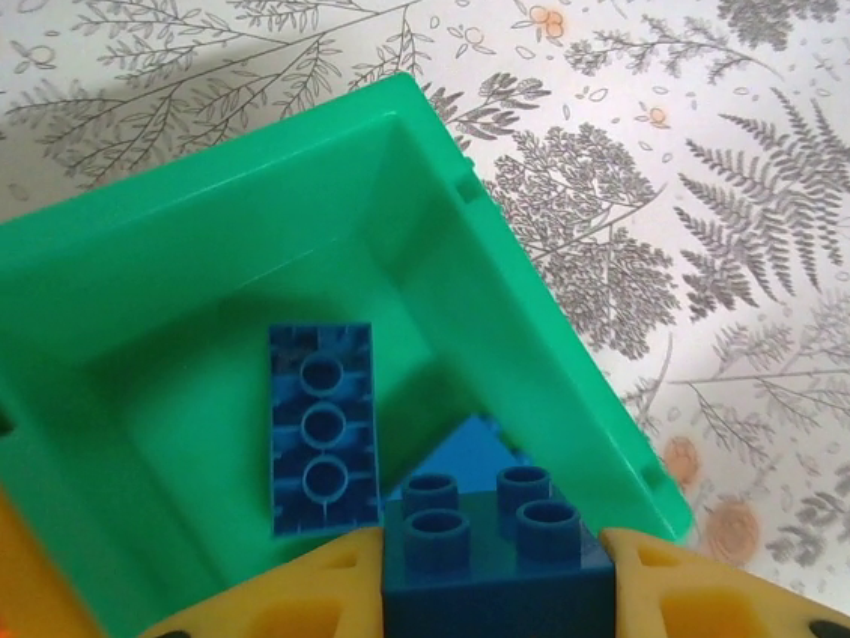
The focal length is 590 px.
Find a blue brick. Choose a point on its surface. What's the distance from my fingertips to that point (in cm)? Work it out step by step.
Where the fingertips would meet: pixel (497, 561), depth: about 9.4 cm
Blue brick: pixel (325, 489), depth: about 17.5 cm
Forward = object depth - fingertip depth = 17.5 - 9.4 = 8.1 cm
Right of the fingertips: about -5.0 cm
Down from the fingertips: about 0.8 cm
Distance = sqrt(forward^2 + right^2 + down^2) = sqrt(8.1^2 + (-5.0)^2 + 0.8^2) = 9.6 cm
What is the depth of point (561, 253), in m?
0.248
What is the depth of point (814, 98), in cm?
32.1
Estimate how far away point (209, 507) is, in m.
0.183
